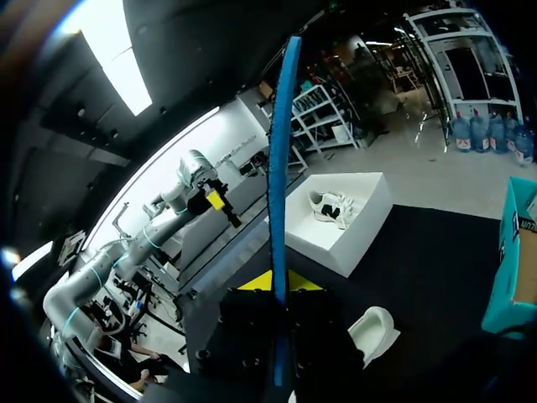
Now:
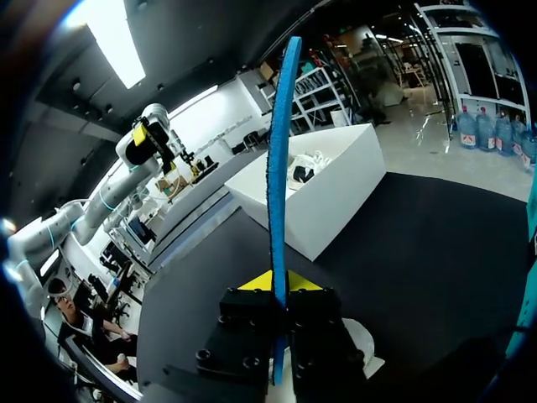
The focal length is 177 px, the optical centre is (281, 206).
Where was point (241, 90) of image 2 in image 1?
[242, 110]
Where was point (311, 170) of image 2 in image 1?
[337, 208]
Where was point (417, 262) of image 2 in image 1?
[416, 271]
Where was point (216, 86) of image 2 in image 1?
[217, 107]
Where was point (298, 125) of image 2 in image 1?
[300, 141]
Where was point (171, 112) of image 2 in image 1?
[176, 136]
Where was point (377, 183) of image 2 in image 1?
[388, 214]
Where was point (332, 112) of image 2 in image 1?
[333, 128]
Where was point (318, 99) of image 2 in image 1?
[318, 114]
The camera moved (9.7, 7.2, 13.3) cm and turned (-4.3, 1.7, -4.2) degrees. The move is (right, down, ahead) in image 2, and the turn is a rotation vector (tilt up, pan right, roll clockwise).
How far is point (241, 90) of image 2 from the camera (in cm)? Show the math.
Same point in image 1: (242, 110)
Lens distortion: too large to triangulate
Estimated depth ≈ 406.5 cm
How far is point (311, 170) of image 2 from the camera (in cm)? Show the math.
Same point in image 1: (337, 208)
Lens distortion: small
Corrected for the turn = (337, 208) rotated by (4.3, -1.7, 4.2) degrees = (332, 199)
Shift in y = 199 - 170 = 29 px
Pixels from centre = 199 - 206 = -7 px
Depth = (focal length · move down - pixels from centre · move ahead) / shift = (177 · 7.2 - (-7) · 13.3) / 29 = (1274.4 - (-93.1)) / 29 = 1367.5 / 29 = 47.2 cm
